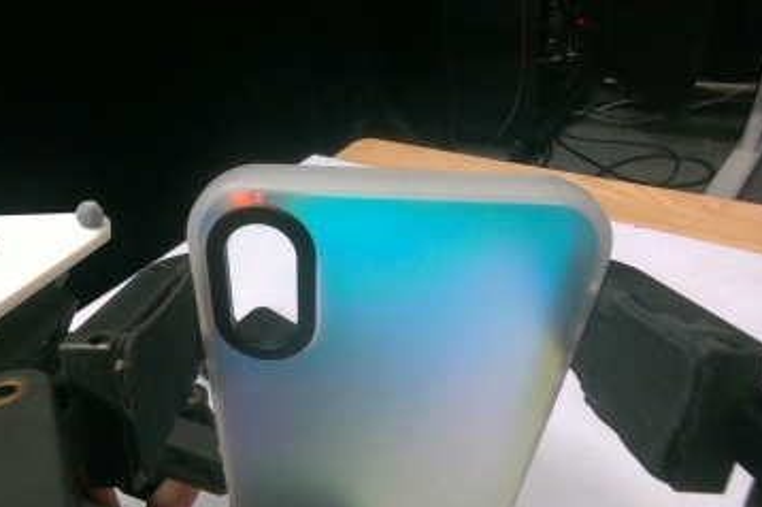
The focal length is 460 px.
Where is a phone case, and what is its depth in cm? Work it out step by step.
Location: (384, 395)
Edges: (203, 338), (577, 338)
Size in the image = 577 - 203 = 374 px
Real size ~ 6.8 cm
Distance = focal length * real size / size in the image = 460 * 6.8 / 374 = 8.4 cm
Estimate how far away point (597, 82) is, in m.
1.88
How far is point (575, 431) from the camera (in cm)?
26.6
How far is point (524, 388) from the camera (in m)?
0.09
